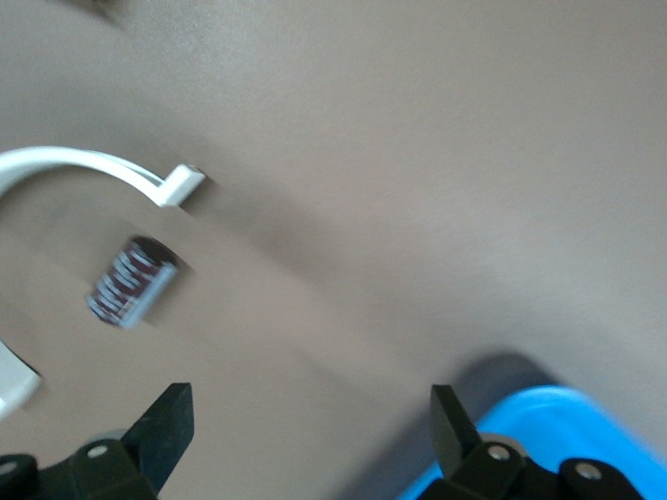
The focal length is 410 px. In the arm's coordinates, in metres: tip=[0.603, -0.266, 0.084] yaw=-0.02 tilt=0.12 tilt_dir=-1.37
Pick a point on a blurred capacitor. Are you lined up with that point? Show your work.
Blurred capacitor: at (131, 281)
Where the gripper would land: (316, 324)
Gap right in the picture ≈ -0.097 m
Gap up in the picture ≈ 0.038 m
Picture right, in the arm's axes = (cos(yaw), sin(yaw)) = (cos(-0.02), sin(-0.02)) = (1.000, -0.020)
Picture up, in the arm's axes = (-sin(yaw), cos(yaw)) = (0.020, 1.000)
Move = gap right × picture right + gap up × picture up = -0.097 × (1.000, -0.020) + 0.038 × (0.020, 1.000) = (-0.096, 0.040) m
Target = tip + move = (0.603, -0.266) + (-0.096, 0.040) = (0.507, -0.226) m
Length of the move = √((-0.096)² + 0.040²) = 0.104 m
Lined up (within 0.02 m)? 0.104 ≥ 0.02, so no
